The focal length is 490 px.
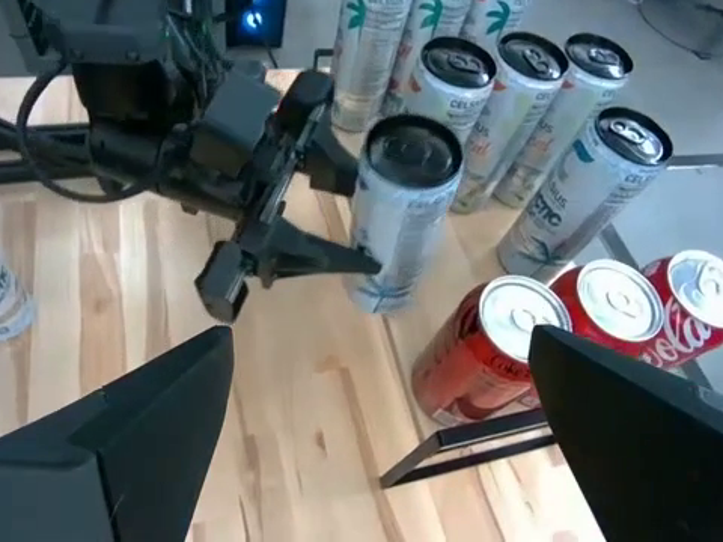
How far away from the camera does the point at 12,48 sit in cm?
169.5

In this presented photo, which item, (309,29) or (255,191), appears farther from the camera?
(309,29)

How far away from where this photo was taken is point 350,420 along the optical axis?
495mm

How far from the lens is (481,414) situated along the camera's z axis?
0.325 meters

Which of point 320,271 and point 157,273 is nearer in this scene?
point 320,271

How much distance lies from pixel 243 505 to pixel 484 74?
40.6 centimetres

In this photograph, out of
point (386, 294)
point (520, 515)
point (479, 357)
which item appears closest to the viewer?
point (479, 357)

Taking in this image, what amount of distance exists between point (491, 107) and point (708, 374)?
5.478 feet

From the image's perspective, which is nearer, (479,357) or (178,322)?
(479,357)

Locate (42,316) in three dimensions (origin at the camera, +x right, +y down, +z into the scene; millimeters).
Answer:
(-326, 47, 487)

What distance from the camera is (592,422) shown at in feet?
0.284

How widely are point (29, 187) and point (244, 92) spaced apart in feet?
1.443

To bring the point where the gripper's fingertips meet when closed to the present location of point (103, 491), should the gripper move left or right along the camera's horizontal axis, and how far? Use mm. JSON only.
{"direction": "left", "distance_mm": 39}

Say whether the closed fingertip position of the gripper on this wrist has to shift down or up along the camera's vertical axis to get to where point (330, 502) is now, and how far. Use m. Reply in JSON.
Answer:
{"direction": "down", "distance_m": 0.196}

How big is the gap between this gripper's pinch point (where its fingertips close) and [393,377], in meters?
0.432

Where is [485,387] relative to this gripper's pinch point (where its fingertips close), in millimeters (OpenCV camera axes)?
(65, 51, 180)

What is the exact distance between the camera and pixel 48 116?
24.49 inches

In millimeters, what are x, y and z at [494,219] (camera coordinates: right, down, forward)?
(128, -50, 475)

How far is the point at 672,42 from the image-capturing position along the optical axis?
277.0 centimetres

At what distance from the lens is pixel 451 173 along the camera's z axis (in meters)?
0.263

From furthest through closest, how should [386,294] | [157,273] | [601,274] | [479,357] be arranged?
[157,273]
[386,294]
[601,274]
[479,357]

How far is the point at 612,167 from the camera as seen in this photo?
0.319 metres

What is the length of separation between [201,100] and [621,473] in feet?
1.066

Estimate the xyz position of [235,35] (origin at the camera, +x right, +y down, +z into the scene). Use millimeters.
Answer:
(-519, -972, 1987)

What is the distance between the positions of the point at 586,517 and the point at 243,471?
0.341 meters

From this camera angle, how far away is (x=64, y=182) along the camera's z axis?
57.4 centimetres

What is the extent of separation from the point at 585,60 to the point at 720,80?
9.794 ft
